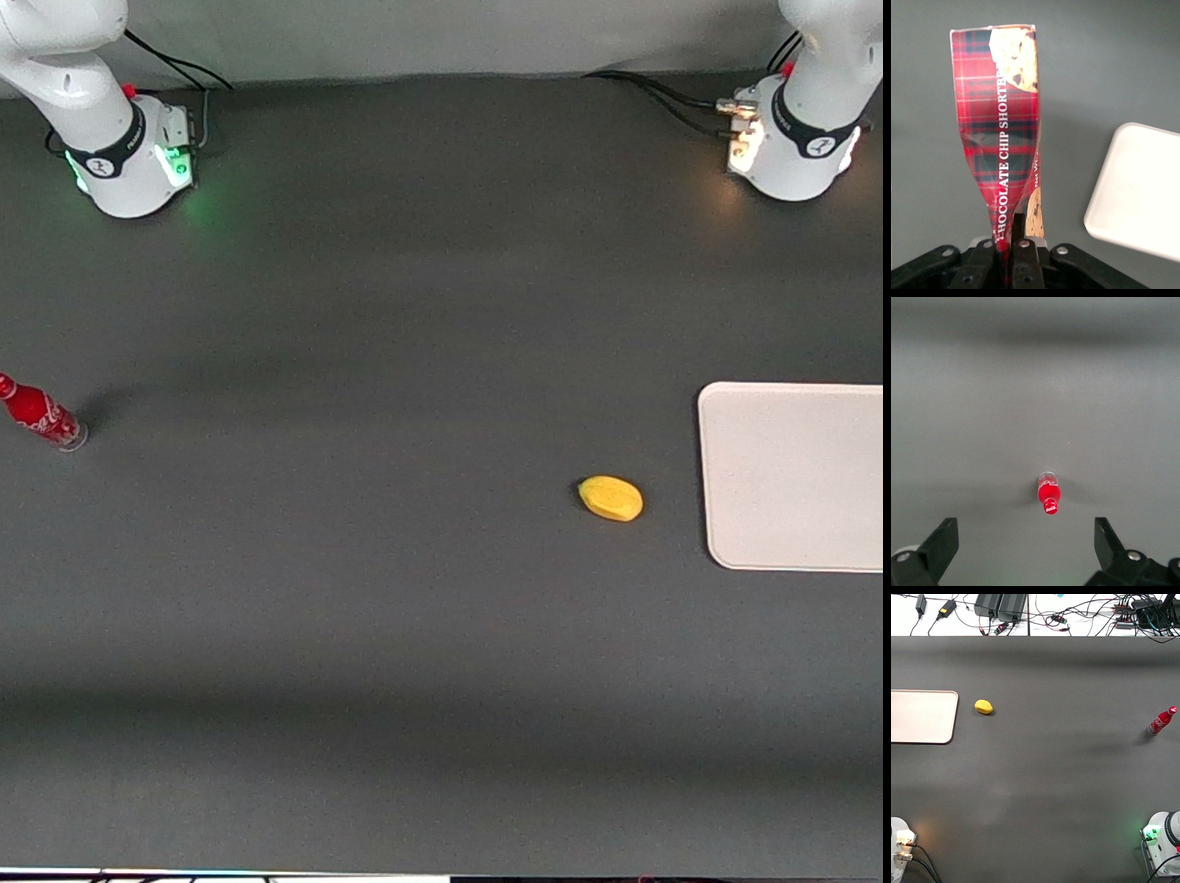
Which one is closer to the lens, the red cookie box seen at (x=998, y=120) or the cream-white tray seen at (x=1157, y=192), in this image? red cookie box
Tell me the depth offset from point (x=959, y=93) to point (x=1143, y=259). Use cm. 41.8
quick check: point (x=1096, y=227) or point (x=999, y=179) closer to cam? point (x=999, y=179)
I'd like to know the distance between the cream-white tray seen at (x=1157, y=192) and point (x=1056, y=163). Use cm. 21.4
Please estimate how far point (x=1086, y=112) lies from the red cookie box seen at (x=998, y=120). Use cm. 37.9
